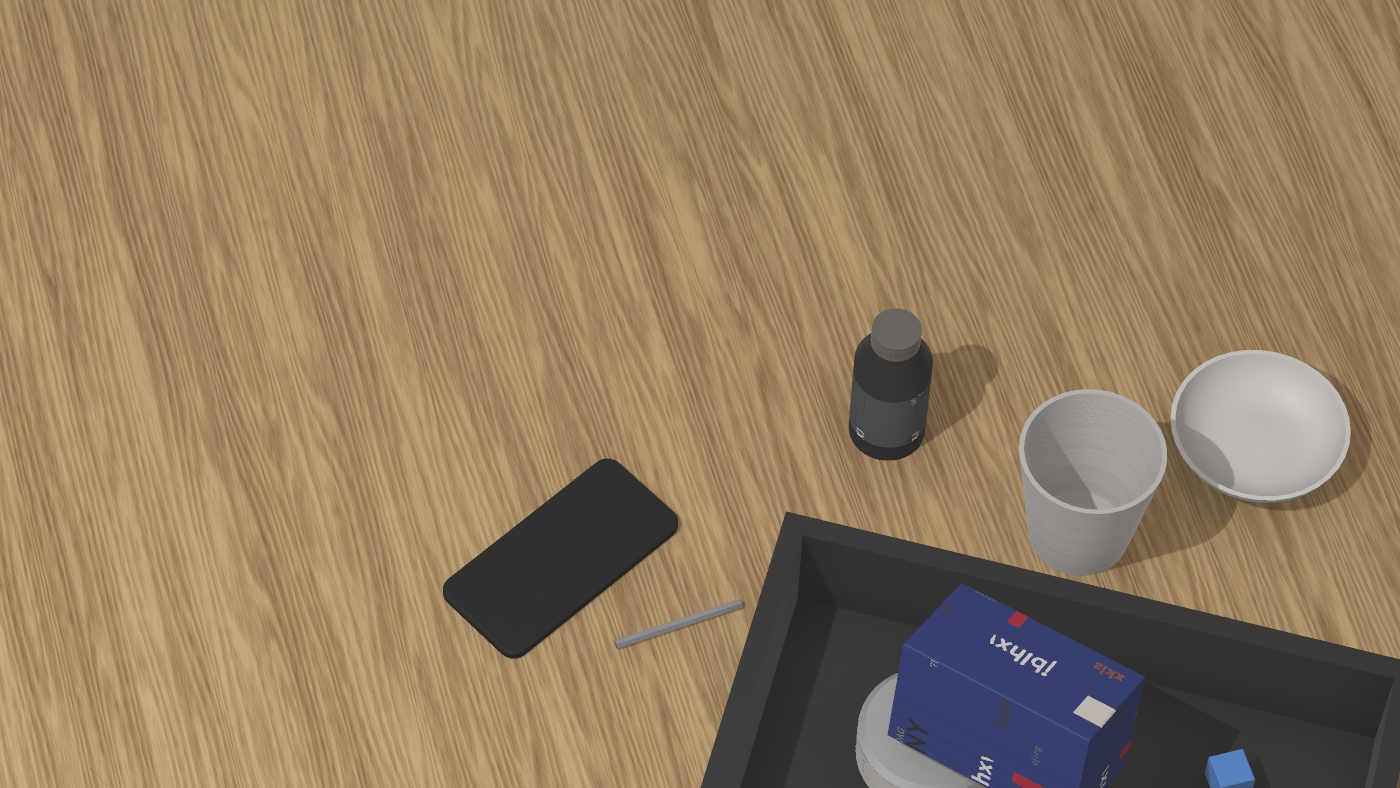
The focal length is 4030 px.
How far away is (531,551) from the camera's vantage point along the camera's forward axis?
96.07 inches

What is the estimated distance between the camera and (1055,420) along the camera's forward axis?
7.938ft

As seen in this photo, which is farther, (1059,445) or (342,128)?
(342,128)

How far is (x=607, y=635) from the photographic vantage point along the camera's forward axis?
7.934ft

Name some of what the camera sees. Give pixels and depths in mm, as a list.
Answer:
- box (1012,699): 2246 mm

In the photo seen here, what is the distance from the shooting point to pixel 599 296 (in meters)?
2.555

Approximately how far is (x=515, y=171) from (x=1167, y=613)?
1.787 feet

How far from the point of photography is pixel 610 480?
8.101 feet

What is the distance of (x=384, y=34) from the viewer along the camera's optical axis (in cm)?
267.0

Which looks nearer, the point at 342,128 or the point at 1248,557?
the point at 1248,557

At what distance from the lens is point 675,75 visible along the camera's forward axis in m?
2.654

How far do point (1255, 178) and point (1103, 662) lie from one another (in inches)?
18.39

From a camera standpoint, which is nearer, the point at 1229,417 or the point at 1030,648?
the point at 1030,648

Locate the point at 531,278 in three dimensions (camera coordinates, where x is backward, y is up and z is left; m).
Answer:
(-2.562, 0.073, 0.107)

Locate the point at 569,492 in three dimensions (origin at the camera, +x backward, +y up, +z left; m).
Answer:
(-2.464, -0.060, 0.080)

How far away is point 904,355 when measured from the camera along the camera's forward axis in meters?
2.411

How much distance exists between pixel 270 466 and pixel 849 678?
383 millimetres

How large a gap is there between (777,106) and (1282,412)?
394 mm
